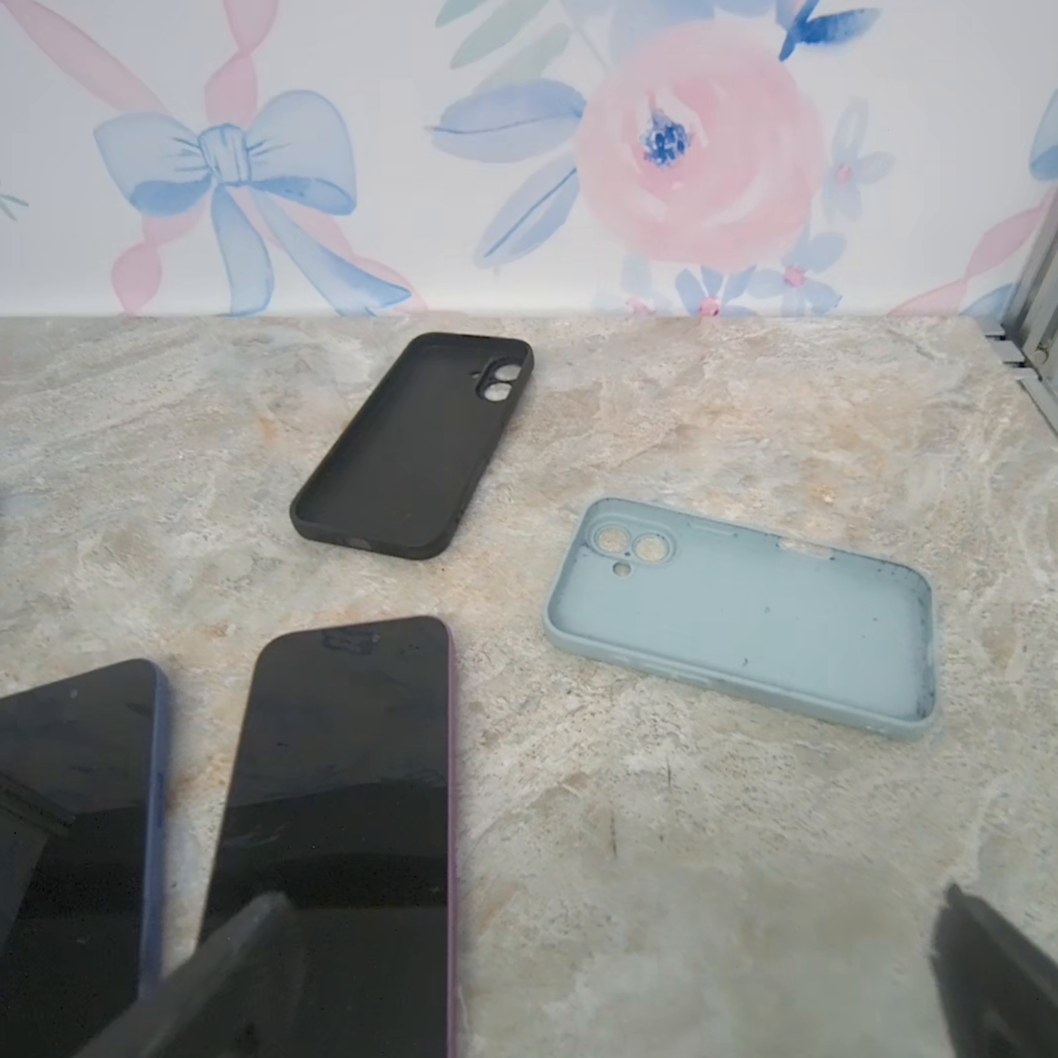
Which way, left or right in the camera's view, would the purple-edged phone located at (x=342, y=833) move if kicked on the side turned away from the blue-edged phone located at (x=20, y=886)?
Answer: Left
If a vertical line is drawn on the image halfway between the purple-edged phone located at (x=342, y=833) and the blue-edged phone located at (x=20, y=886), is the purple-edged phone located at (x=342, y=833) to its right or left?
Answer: Right
